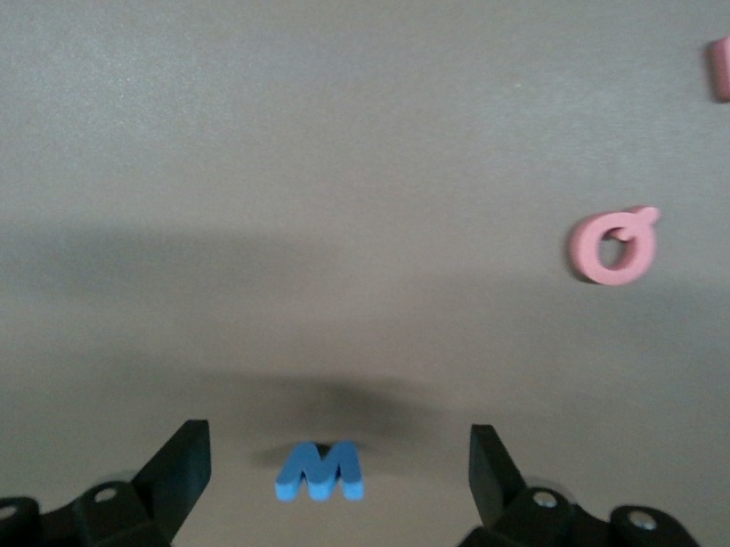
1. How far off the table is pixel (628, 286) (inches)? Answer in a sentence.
Its height is 0.0 inches.
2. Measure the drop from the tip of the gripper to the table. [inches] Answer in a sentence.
The drop is 1.9 inches.
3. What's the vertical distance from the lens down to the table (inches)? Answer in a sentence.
It's 7.8 inches up.
